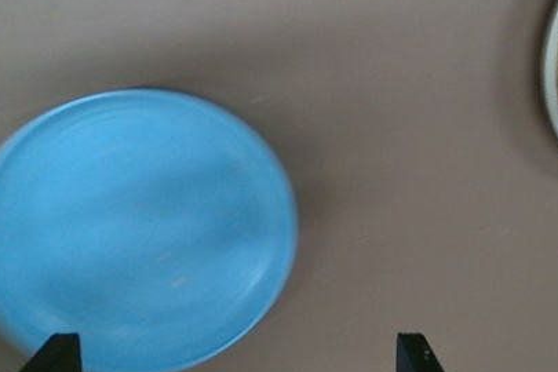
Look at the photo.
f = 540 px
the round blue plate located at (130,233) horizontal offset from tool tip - left by 0.09 meters
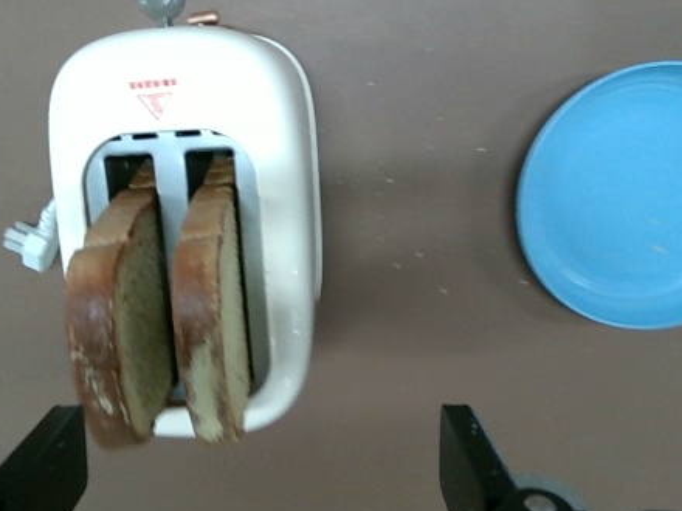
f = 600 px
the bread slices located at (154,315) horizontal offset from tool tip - left by 0.06 meters
